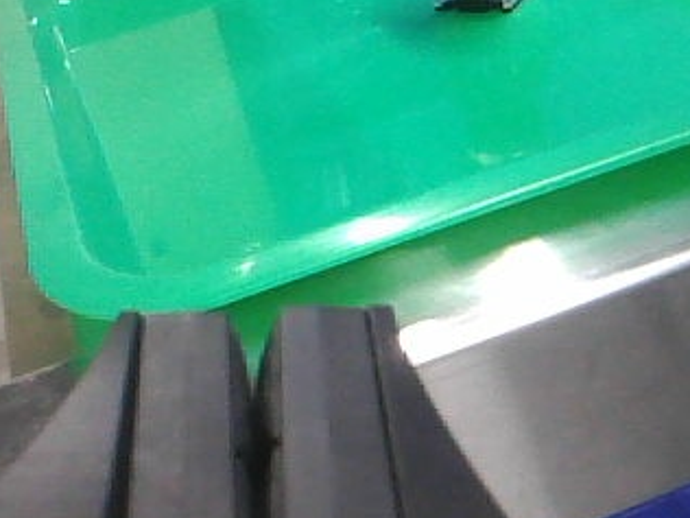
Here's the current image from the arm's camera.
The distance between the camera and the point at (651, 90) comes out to 31 centimetres.
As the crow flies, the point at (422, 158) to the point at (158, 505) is 23 centimetres.
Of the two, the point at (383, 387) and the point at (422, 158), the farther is the point at (422, 158).
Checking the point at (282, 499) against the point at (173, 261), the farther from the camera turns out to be the point at (173, 261).
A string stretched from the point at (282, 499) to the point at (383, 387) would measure 2 centimetres.
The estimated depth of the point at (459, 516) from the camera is 8 centimetres.
